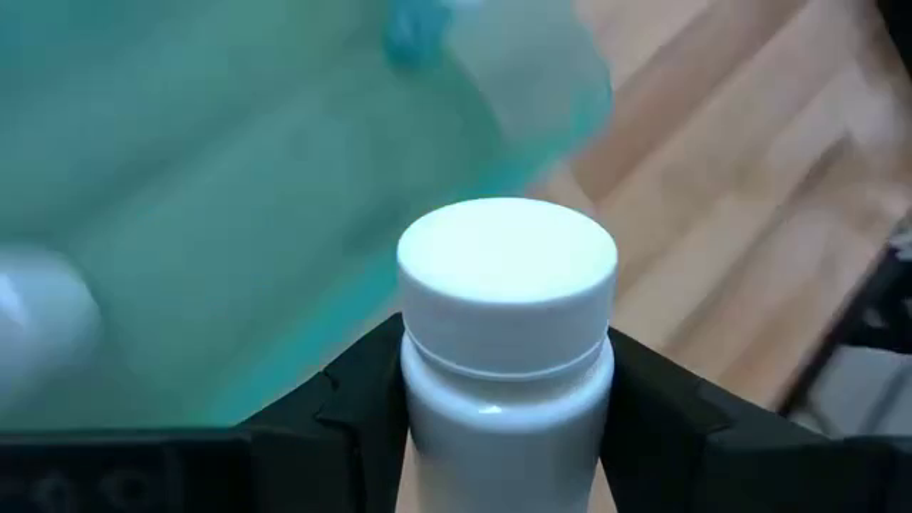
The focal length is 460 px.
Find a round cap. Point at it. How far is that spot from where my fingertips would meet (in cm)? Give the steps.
Where the fingertips would meet: pixel (502, 340), depth ≈ 11.0 cm
Round cap: pixel (508, 258), depth ≈ 7.3 cm
Ahead = object depth − fingertip depth = 7.3 − 11.0 = -3.7 cm
Right of the fingertips ≈ -0.2 cm
Down from the fingertips ≈ -1.9 cm
Distance = √(ahead² + right² + down²) = √((-3.7)² + (-0.2)² + (-1.9)²) = 4.2 cm
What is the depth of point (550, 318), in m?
0.07
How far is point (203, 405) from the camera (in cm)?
18.5
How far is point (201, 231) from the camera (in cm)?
18.5
